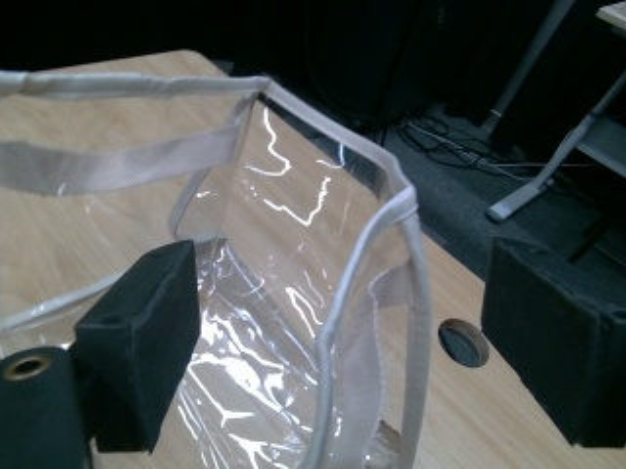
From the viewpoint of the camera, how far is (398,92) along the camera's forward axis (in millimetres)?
1595

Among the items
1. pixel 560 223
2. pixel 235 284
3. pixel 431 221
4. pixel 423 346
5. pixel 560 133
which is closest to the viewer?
pixel 423 346

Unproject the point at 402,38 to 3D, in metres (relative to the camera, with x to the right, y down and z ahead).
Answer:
(0.289, -0.638, 1.380)

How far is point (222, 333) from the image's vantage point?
32.6cm

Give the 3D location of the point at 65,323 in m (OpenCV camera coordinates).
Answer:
(-0.177, 0.064, 0.300)

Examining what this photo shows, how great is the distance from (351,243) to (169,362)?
0.354 meters

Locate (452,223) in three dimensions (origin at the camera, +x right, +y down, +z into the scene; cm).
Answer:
(48.5, -3.7, 148.7)

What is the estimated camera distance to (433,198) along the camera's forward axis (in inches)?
61.58

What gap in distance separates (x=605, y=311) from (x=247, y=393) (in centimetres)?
27.1

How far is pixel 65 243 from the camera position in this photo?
0.345 metres

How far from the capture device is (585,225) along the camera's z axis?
1682 mm

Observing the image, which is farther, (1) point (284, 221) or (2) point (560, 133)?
(2) point (560, 133)

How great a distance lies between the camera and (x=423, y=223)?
1.452 meters

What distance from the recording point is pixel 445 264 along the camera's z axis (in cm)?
43.9

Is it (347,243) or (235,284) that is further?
(347,243)

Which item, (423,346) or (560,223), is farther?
(560,223)

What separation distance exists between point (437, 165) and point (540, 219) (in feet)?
1.447

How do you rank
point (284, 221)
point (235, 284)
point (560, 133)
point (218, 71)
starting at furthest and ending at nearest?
point (560, 133) > point (218, 71) > point (284, 221) > point (235, 284)

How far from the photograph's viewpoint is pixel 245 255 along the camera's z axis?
38.2 centimetres

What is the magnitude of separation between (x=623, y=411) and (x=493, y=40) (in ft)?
6.663

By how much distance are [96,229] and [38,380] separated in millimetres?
340

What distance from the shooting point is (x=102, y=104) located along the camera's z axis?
487 mm

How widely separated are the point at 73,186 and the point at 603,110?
172.7 cm
